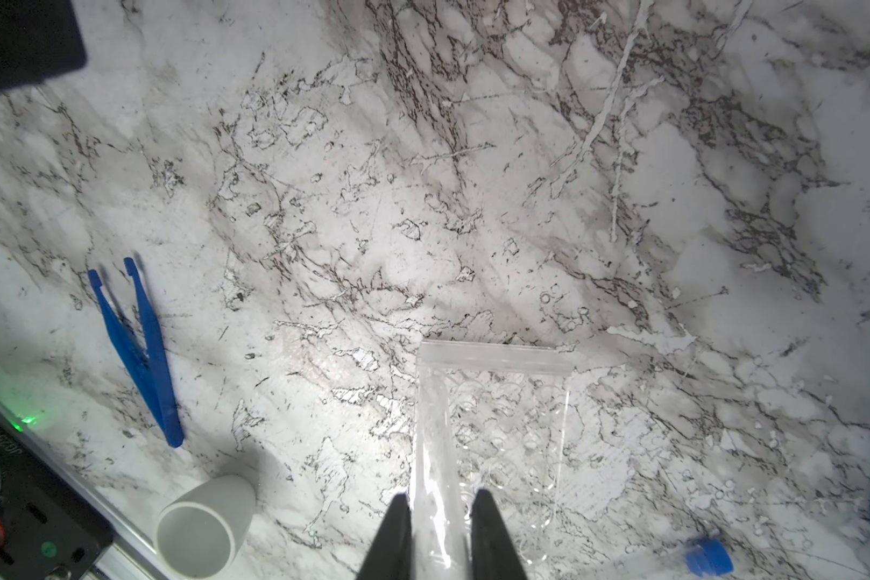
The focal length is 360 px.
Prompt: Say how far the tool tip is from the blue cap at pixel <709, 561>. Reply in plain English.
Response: I estimate 20.9 centimeters.

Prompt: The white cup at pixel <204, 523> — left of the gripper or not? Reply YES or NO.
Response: YES

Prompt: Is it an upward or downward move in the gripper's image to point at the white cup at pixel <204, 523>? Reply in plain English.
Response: Go down.

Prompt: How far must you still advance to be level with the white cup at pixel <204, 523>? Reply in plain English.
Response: 7.4 centimeters along the approach axis.

